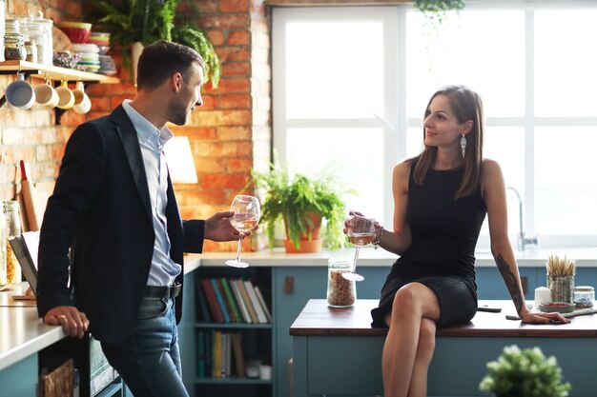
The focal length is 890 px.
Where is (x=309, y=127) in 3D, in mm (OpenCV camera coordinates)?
(61, -395, 4938)

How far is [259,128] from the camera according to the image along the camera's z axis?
4746 millimetres

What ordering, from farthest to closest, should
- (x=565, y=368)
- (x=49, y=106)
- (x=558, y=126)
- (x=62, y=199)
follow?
(x=558, y=126) → (x=49, y=106) → (x=565, y=368) → (x=62, y=199)

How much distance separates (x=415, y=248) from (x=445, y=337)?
459 millimetres

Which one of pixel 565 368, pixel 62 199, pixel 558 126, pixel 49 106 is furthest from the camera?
pixel 558 126

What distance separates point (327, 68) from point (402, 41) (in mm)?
437

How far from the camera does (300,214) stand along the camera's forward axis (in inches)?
177

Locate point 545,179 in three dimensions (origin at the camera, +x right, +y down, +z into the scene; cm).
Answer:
(136, -10, 491)

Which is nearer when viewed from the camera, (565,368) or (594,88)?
(565,368)

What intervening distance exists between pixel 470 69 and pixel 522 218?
883mm

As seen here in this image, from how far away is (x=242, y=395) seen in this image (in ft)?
15.5

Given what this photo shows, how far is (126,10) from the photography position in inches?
176

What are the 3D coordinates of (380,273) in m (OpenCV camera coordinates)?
(0.40, 0.37, 4.36)

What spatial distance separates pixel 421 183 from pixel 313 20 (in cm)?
185

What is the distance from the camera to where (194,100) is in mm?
2689

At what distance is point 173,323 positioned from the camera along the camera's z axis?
269 centimetres

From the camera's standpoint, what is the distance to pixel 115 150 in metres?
2.45

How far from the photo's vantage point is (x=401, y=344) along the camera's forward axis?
281 centimetres

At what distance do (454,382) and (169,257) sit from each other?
1.02 metres

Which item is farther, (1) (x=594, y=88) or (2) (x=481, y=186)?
(1) (x=594, y=88)

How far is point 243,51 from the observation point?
4.61 meters

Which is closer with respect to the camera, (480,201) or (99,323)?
(99,323)

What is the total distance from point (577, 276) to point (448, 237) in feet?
4.20
